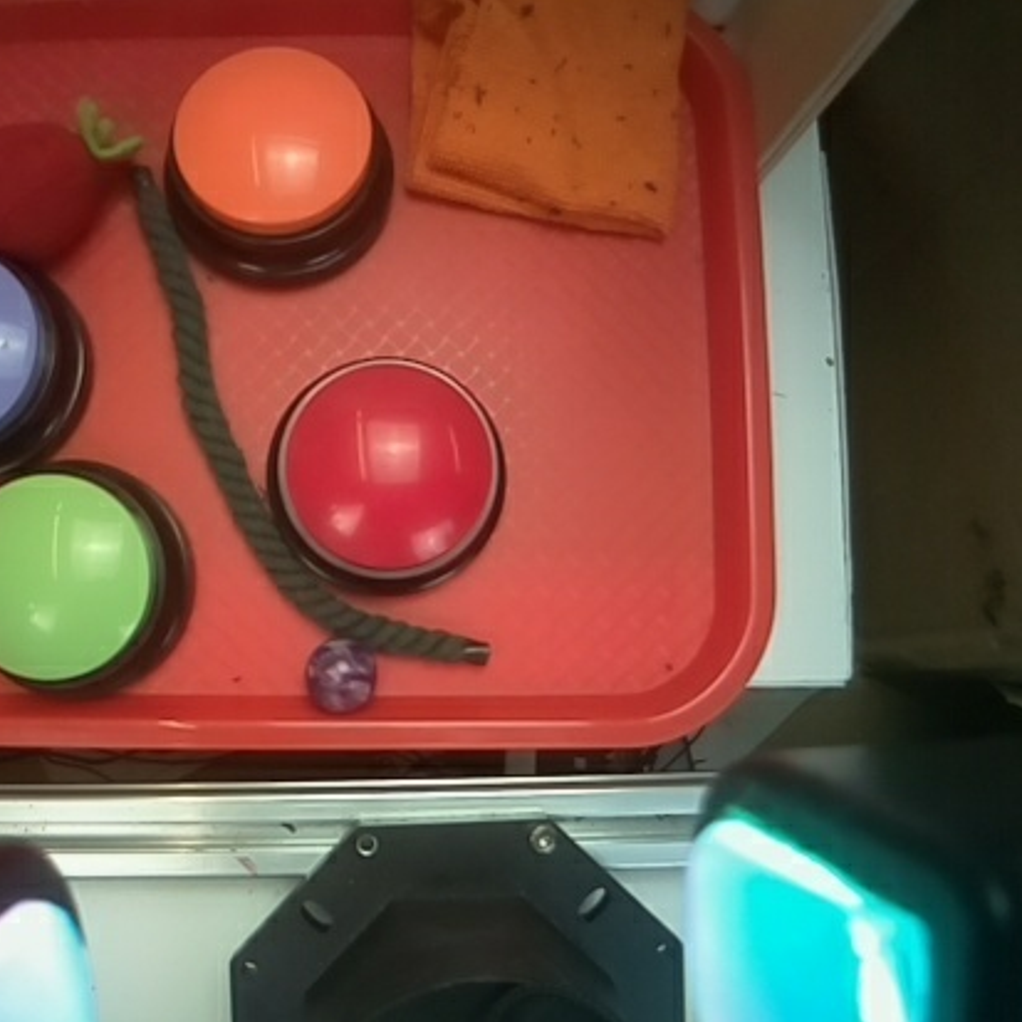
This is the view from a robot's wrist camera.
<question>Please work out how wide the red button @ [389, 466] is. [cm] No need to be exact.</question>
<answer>about 8 centimeters</answer>
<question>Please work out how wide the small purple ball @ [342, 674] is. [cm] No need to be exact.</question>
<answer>about 2 centimeters</answer>
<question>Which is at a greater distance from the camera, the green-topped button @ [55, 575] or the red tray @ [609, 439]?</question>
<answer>the red tray</answer>
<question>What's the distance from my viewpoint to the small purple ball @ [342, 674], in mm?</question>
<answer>about 284 millimeters</answer>
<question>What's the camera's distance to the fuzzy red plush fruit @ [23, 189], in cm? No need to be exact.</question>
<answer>about 28 centimeters</answer>
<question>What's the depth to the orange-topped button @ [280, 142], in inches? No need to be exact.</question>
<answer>about 11 inches</answer>
